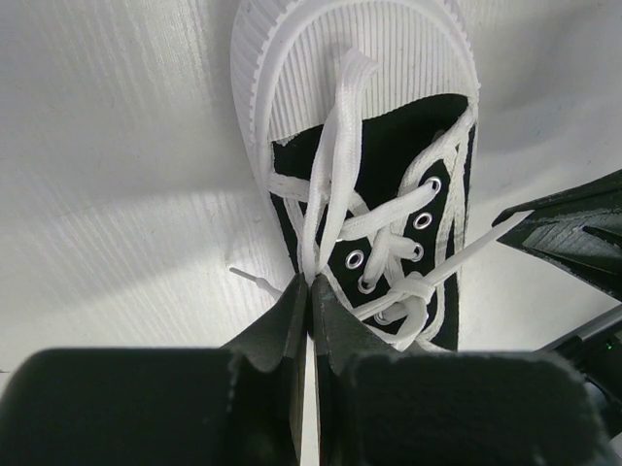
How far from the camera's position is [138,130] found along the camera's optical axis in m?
0.140

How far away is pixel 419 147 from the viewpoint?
0.144 meters

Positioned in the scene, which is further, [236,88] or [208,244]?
[208,244]

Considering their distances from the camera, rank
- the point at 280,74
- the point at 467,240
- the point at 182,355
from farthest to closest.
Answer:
the point at 467,240 → the point at 280,74 → the point at 182,355

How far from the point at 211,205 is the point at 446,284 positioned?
0.388 feet

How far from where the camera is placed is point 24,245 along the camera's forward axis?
14.7 centimetres

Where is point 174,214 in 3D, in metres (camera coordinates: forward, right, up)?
(0.164, -0.060, 0.011)

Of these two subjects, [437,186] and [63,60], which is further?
[437,186]

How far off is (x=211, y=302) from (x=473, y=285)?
200mm

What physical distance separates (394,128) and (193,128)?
7.6cm

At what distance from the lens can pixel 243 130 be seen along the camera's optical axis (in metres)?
0.135

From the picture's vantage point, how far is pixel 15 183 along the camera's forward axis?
5.27 inches

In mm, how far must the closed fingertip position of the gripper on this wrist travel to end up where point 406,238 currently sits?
47

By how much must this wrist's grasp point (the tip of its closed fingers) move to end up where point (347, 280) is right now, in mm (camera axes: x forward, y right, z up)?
(12, 16, 0)

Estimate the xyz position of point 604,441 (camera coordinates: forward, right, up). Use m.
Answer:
(0.030, 0.023, -0.016)

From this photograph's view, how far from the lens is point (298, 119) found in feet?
0.399

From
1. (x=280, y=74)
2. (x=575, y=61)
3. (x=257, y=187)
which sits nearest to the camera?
(x=280, y=74)

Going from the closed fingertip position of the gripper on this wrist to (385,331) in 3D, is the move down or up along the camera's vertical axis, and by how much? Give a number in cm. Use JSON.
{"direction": "down", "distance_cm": 2.5}

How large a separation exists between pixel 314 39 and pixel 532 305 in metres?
0.338

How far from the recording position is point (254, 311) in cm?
21.5

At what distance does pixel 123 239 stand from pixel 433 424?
160mm

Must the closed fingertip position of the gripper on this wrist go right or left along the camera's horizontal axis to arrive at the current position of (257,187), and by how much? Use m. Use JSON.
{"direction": "left", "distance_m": 0.024}

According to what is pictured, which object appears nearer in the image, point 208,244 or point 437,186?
point 437,186

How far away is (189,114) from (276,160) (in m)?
0.042

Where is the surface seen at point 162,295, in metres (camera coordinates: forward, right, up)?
(0.185, -0.074, -0.028)

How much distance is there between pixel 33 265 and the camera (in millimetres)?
153

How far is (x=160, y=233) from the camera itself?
0.546ft
